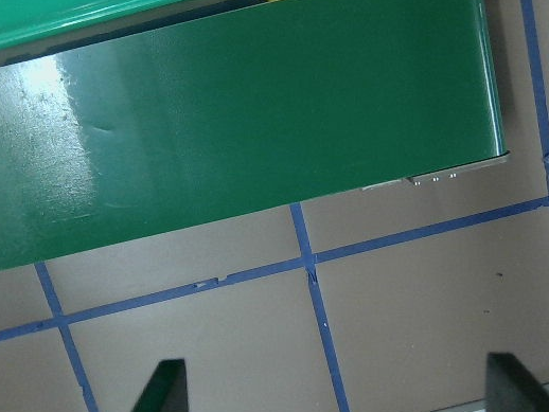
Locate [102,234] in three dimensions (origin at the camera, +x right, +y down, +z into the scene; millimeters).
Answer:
(-133, 22, 389)

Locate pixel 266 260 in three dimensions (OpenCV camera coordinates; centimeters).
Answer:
(-0.7, 5.1, 47.0)

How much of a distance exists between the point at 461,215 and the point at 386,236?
73 mm

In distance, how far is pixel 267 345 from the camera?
19.33 inches

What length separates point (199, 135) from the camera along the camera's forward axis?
1.223 ft

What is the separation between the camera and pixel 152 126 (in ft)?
1.222

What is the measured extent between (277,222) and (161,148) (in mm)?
136

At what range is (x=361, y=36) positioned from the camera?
0.354m

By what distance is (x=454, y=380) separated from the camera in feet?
1.628

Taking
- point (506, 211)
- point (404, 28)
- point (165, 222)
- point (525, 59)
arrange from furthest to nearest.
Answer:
point (506, 211) → point (525, 59) → point (165, 222) → point (404, 28)

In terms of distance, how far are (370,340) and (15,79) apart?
0.383 meters

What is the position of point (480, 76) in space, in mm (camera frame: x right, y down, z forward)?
(153, -96, 357)

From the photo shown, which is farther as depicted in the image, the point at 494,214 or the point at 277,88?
the point at 494,214

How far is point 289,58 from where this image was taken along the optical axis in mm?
359

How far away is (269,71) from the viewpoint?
36.2 centimetres

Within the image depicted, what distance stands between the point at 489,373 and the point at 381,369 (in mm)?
373

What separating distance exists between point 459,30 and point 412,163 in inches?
4.05

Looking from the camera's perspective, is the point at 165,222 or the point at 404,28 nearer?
the point at 404,28

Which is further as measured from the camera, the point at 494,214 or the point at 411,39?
the point at 494,214

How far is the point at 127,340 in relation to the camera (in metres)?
0.492

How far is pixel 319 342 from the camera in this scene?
489mm

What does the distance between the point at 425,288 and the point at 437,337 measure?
0.054 metres

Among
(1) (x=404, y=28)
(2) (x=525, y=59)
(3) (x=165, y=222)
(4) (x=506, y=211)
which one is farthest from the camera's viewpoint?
(4) (x=506, y=211)
